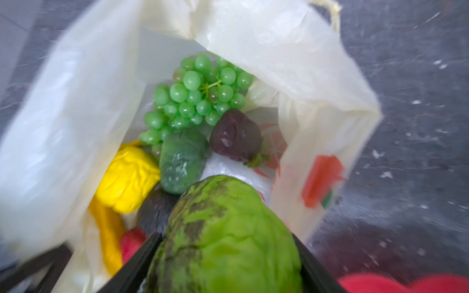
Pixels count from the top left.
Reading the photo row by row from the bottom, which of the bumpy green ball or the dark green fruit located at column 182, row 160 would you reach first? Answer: The bumpy green ball
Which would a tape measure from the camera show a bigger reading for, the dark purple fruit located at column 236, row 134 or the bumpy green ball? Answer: The dark purple fruit
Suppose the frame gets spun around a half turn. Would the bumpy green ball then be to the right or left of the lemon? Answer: Left
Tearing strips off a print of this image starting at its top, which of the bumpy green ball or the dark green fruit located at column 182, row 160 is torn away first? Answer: The dark green fruit
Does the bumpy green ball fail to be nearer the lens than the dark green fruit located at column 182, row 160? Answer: No
